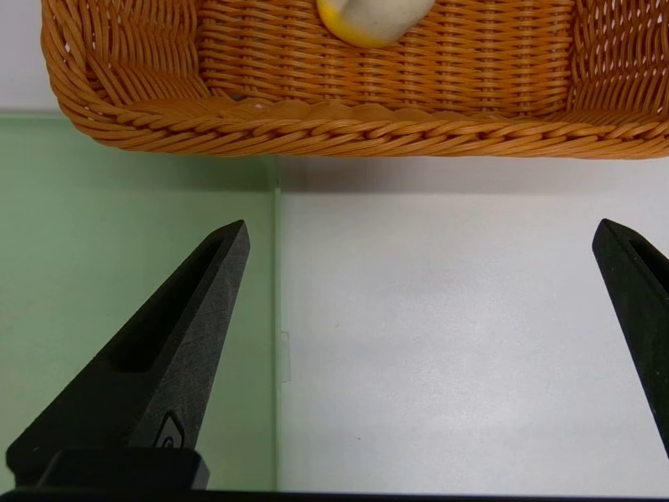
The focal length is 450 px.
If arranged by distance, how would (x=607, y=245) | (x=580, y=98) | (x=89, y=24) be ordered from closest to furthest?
(x=607, y=245)
(x=89, y=24)
(x=580, y=98)

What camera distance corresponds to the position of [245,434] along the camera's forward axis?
28.2 centimetres

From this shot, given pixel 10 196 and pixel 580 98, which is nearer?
pixel 580 98

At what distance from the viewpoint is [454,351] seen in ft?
0.919

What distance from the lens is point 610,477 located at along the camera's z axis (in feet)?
0.905

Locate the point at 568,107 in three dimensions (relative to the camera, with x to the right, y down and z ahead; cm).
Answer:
(14.0, -8.6, 25.8)

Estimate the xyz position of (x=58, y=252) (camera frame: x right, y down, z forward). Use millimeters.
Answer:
(-163, 1, 285)

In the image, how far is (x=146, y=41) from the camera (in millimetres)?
234

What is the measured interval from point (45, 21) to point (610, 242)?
0.224m

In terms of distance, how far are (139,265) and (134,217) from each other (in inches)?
1.16

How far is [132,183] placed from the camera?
284 millimetres

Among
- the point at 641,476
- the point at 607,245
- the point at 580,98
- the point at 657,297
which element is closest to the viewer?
the point at 657,297

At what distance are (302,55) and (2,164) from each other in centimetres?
18.8

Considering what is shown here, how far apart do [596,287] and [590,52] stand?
0.144m

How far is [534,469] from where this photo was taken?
0.910 ft

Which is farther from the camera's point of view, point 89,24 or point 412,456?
point 412,456

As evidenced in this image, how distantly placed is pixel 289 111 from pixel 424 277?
0.423ft

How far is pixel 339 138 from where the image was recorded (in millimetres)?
191

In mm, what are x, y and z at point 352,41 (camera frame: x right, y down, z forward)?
(10, -117, 254)

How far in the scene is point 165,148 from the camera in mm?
195

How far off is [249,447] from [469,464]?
13.8 centimetres

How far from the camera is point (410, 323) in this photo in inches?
11.07

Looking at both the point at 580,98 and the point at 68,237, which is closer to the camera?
the point at 580,98
